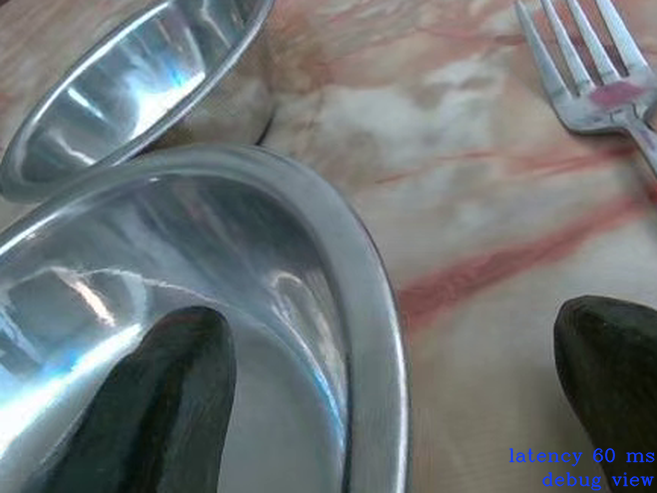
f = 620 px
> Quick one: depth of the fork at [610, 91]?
5.9 inches
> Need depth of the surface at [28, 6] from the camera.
27.7 inches
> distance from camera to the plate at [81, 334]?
6.8 inches
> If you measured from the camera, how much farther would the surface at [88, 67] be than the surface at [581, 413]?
6.4 inches
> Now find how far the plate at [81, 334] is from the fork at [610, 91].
6.1 inches
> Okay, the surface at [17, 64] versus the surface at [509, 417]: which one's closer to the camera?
the surface at [509, 417]
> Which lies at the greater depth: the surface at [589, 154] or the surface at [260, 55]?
the surface at [260, 55]
